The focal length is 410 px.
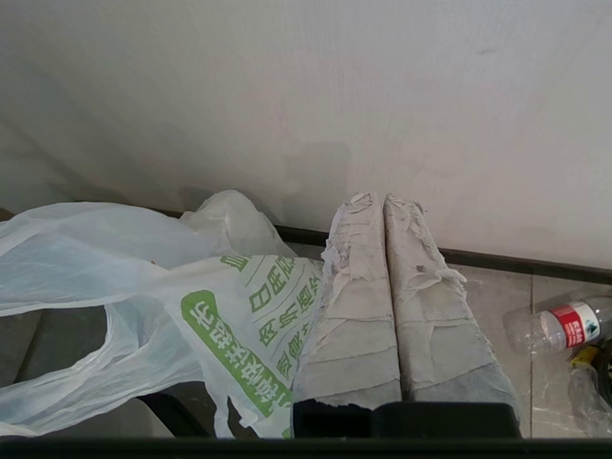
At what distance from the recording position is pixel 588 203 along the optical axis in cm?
44.8

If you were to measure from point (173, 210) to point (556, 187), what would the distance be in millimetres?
598

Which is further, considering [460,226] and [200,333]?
[460,226]

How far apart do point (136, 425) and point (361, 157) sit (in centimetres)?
37.0

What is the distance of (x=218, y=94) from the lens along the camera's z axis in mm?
393

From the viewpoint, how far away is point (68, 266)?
31.9 cm

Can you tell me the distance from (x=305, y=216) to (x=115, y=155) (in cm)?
27.6

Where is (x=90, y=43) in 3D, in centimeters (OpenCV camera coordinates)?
(-17.9, -15.6, 36.1)

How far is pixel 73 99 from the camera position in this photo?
0.45 meters

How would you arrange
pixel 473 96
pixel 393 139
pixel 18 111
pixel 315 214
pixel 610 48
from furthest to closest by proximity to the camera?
pixel 315 214
pixel 18 111
pixel 393 139
pixel 473 96
pixel 610 48

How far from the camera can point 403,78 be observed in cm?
32.3

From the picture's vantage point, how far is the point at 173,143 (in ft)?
1.64

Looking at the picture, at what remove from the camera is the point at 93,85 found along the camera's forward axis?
1.373ft

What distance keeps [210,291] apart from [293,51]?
218 millimetres

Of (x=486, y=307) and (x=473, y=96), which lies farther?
(x=486, y=307)

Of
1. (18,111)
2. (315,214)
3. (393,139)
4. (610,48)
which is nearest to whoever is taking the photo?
(610,48)

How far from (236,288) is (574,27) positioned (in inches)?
13.49

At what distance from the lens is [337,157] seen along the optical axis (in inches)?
18.05

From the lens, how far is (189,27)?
320 millimetres

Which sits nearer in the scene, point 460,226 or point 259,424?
point 259,424

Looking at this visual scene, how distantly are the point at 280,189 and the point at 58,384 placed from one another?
0.33 metres

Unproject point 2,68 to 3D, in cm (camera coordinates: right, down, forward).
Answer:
(-28.8, -15.4, 42.0)

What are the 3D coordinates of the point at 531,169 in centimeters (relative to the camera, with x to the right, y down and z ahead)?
(23.3, -6.3, 40.6)
